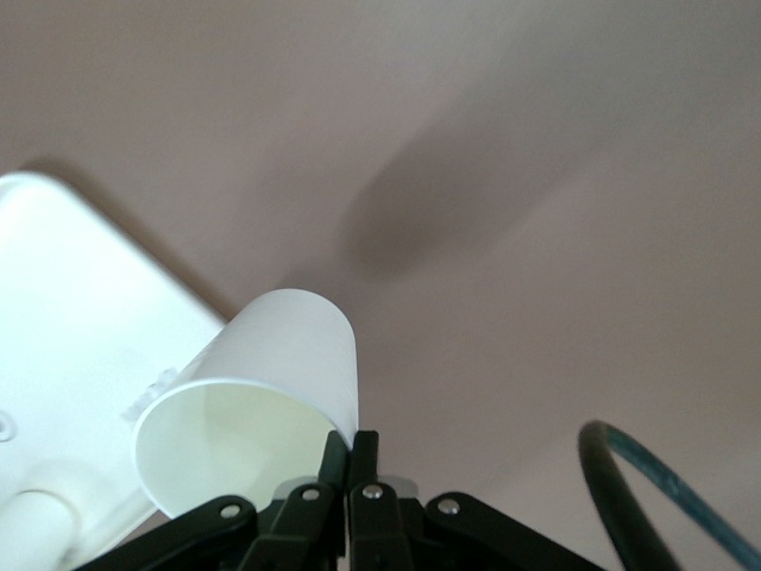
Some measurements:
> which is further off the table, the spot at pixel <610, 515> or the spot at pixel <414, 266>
The spot at pixel <610, 515> is higher.
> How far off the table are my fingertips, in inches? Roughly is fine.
The tips are 6 in up.
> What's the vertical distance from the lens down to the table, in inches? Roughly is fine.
It's 11 in up.
